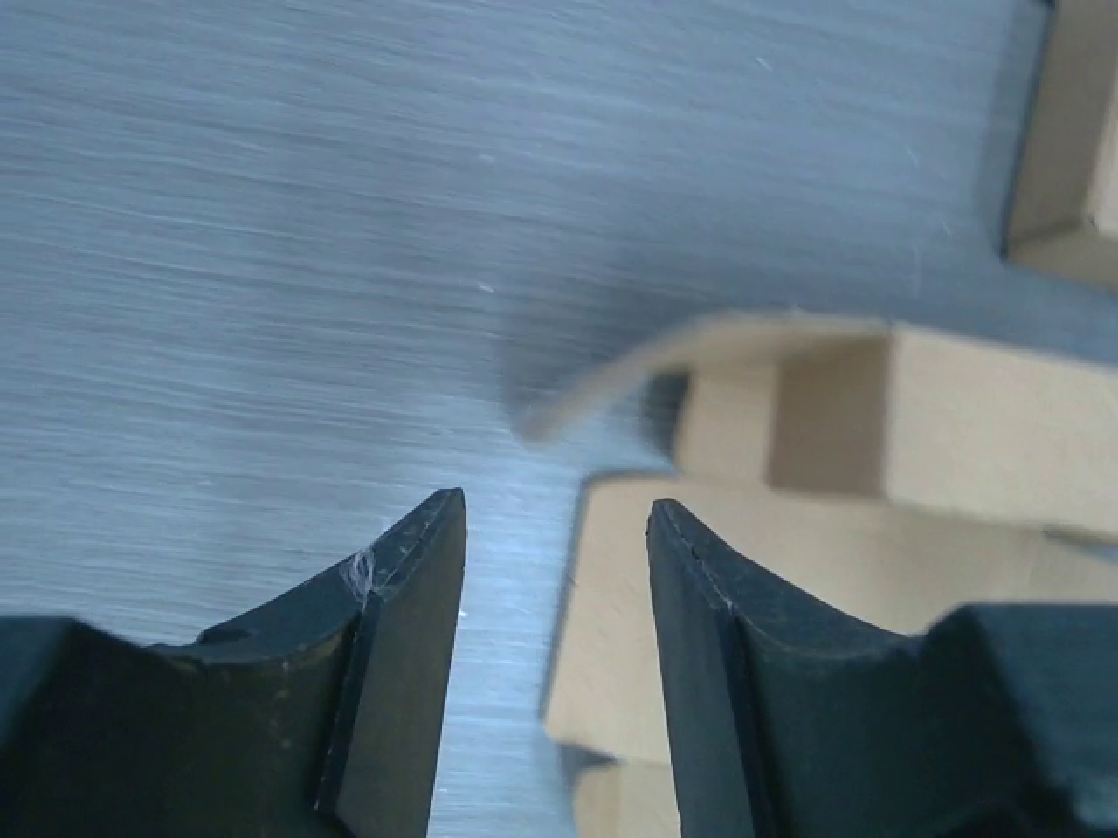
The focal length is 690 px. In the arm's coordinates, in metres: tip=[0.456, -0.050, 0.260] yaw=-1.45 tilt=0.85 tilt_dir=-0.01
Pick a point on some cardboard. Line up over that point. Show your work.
Cardboard: pixel (886, 566)
Where the gripper would land: (488, 433)
Offset right in the picture ≈ 0.251 m
Offset up in the picture ≈ -0.084 m
Picture right, in the arm's axes = (cos(yaw), sin(yaw)) = (cos(-1.45), sin(-1.45)) = (0.121, -0.993)
Picture up, in the arm's axes = (-sin(yaw), cos(yaw)) = (0.993, 0.121)
Move = offset right × picture right + offset up × picture up = 0.251 × (0.121, -0.993) + (-0.084) × (0.993, 0.121) = (-0.053, -0.259) m
Target = tip + move = (0.456, -0.050) + (-0.053, -0.259) = (0.403, -0.309) m
Distance to move = √((-0.053)² + (-0.259)²) = 0.264 m
Lined up before moving (within 0.02 m)? 0.264 ≥ 0.02, so no
